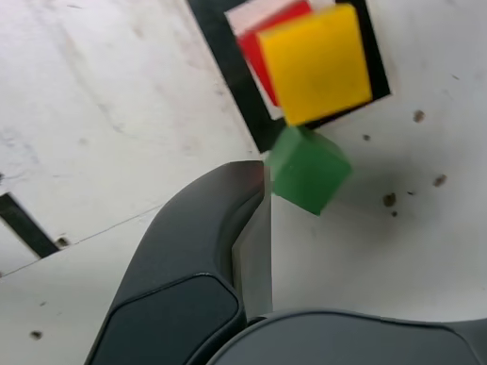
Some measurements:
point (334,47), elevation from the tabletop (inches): 3.1
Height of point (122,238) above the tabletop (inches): 0.0
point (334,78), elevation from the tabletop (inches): 3.1
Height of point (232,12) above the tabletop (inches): 0.0
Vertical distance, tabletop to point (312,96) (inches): 3.1
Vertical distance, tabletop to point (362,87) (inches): 3.1
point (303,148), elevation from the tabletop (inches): 1.5
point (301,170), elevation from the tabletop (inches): 1.5
